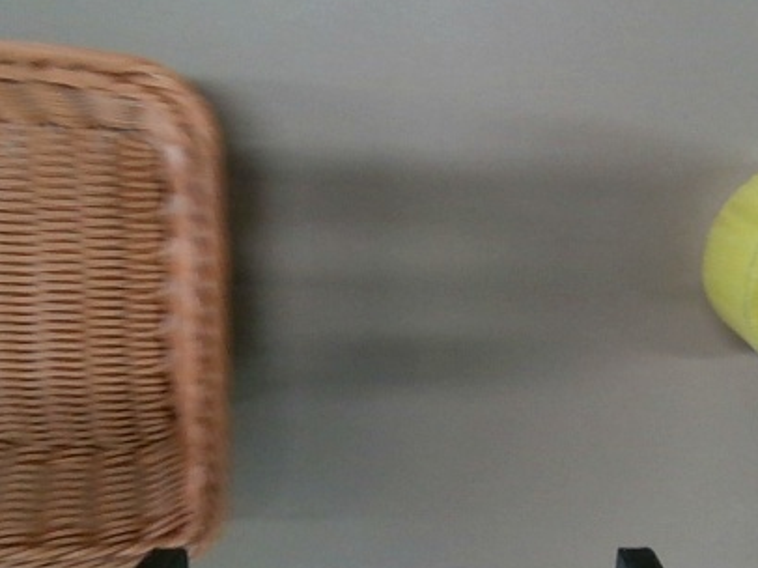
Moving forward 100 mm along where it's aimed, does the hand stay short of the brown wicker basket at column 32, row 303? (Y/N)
Y.
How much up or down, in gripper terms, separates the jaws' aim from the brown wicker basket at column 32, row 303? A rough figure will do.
Up: 38 mm.
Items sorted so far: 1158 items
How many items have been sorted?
1158 items
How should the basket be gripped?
Gently, by its rim.
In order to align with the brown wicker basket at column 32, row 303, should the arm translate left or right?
Left.
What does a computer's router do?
Directs data between networks.
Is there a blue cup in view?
No, there is no blue cup in view.
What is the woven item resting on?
The wicker basket is on a plain grey surface.
